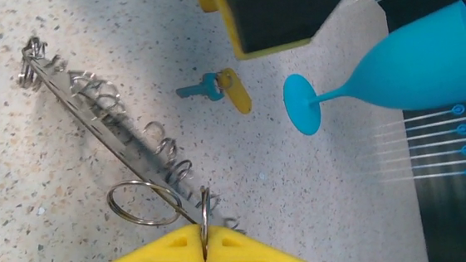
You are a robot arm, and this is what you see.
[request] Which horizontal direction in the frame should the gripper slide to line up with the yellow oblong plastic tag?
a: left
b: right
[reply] b
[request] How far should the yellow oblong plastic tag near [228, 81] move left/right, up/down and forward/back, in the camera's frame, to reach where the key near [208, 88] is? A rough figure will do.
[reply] 18 millimetres left; 7 millimetres down; 12 millimetres back
